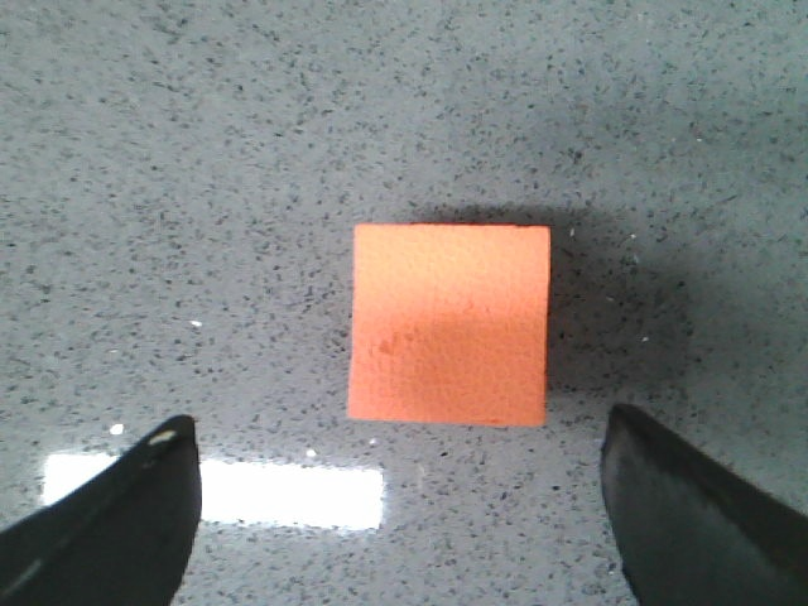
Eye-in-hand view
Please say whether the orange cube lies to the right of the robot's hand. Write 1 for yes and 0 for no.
1
